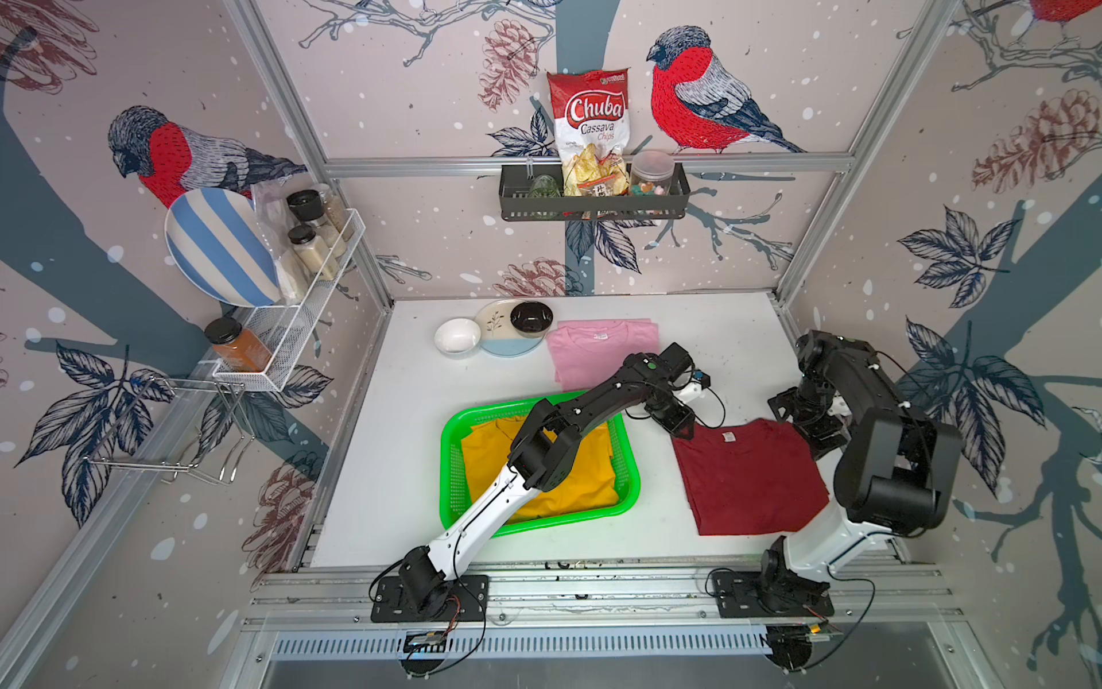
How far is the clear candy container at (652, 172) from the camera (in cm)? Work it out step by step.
Endpoints: (652, 150), (652, 195)
Physical span ≈ 9.2 cm
Span in the image = 195 - 150 = 45 px
Focal length ≈ 420 px
Depth = focal length × physical span / span in the image = 420 × 9.2 / 45 = 85.9 cm
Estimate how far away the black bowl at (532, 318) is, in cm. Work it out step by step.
Endpoints: (509, 318), (554, 318)
Physical span ≈ 11.9 cm
Span in the image = 554 - 509 = 45 px
Depth = focal length × physical span / span in the image = 420 × 11.9 / 45 = 111.1 cm
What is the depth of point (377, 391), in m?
1.04
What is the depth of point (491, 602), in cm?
75.6
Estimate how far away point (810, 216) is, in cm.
109.8
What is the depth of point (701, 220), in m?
1.12
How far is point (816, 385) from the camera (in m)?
0.71
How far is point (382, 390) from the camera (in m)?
1.05
